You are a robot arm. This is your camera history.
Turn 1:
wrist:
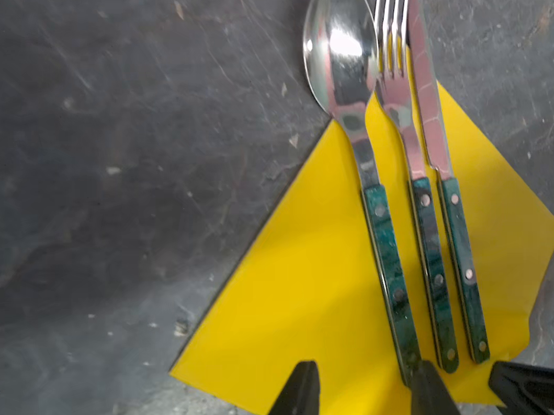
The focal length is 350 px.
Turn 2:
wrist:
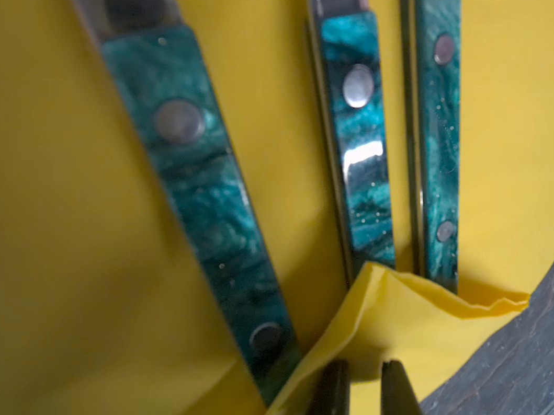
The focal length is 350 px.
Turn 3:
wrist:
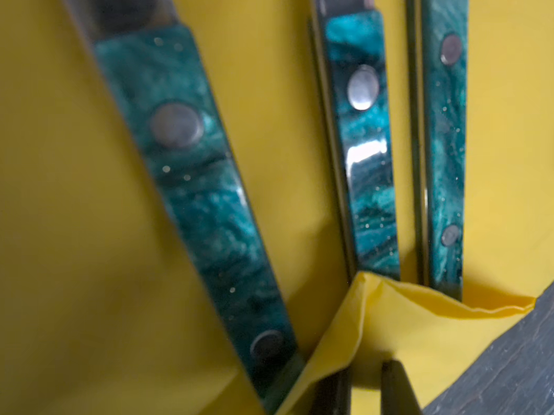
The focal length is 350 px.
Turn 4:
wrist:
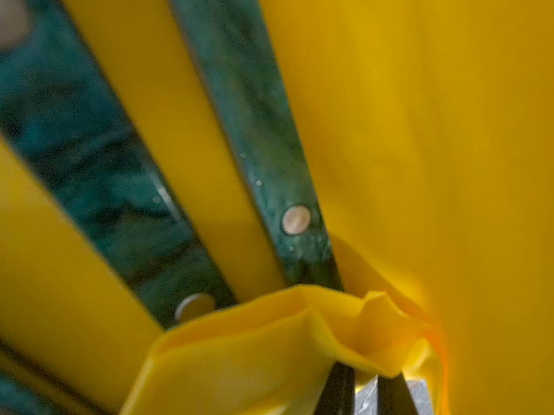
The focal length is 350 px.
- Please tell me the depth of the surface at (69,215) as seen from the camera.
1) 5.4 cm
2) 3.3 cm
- 1
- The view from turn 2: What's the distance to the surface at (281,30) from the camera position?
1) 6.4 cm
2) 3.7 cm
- 1
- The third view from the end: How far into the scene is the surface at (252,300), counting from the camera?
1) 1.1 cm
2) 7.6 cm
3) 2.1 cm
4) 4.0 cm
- 2
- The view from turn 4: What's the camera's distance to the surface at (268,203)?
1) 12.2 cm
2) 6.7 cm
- 2
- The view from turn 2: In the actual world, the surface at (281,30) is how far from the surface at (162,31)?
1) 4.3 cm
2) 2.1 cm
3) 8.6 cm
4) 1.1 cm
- 2
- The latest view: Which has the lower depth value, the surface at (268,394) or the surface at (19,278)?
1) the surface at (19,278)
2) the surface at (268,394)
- 1
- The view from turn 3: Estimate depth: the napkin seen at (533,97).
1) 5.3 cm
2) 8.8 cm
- 2
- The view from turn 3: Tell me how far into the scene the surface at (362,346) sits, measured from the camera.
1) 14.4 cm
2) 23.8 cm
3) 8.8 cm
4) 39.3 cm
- 3
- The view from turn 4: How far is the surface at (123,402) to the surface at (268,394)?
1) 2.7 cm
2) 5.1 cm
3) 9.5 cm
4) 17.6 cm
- 1
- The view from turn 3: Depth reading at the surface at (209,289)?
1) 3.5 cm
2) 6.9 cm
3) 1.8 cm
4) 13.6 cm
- 2
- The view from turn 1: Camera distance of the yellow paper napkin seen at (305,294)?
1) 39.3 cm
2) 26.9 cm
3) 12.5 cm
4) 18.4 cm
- 4
